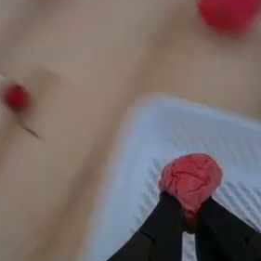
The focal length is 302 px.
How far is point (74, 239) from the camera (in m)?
0.26
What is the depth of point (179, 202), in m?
0.10
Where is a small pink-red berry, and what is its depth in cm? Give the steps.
Position in the image: (191, 181)
Opposite edges: (161, 173), (207, 198)
Apparent span = √((207 - 161)² + (198 - 173)²) = 52 px
True span ≈ 1.8 cm
Depth = focal length × true span / apparent span = 302 × 1.8 / 52 = 10.5 cm
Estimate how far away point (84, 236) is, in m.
0.26
